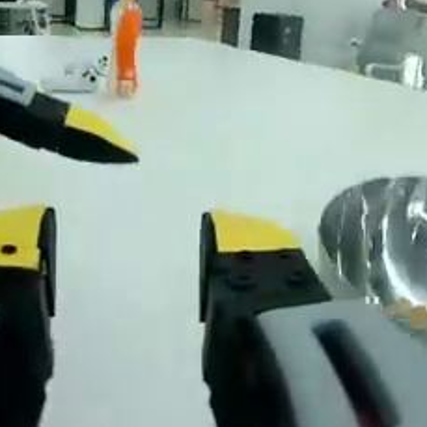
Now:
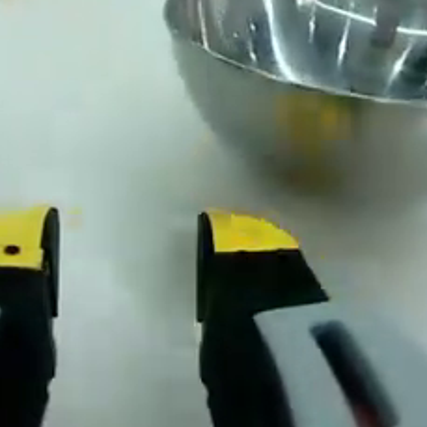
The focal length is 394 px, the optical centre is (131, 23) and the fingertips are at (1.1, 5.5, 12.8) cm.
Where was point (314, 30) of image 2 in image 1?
[415, 237]
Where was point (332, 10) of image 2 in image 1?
out of view
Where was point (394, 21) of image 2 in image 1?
out of view
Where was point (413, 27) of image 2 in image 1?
out of view
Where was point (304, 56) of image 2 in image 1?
[406, 262]
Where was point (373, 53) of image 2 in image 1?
out of view
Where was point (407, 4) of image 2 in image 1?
out of view
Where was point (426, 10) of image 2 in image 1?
out of view
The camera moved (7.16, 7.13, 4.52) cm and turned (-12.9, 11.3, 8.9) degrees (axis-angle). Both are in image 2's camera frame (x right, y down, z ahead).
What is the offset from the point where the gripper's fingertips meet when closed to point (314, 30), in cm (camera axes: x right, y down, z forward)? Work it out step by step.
Match in image 1: (415, 237)
Lens distortion: too large to triangulate
Depth by eye: about 22.7 cm
Right of the camera: about 11.4 cm
Down from the camera: about 0.5 cm
Offset = (right, down, depth) - fingertips = (11.4, 0.5, 22.7) - (1.1, 5.5, 12.8) = (10.3, -5.0, 9.9) cm
Would the fingertips close on that exact spot? no
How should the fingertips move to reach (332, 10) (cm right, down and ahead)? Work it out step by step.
Match in image 1: out of view, so can't triangulate
Depth by eye: about 22.7 cm
Right of the camera: about 12.8 cm
Down from the camera: about -0.8 cm
Offset = (right, down, depth) - fingertips = (12.8, -0.8, 22.7) - (1.1, 5.5, 12.8) = (11.7, -6.3, 9.9) cm
Would the fingertips close on that exact spot? no
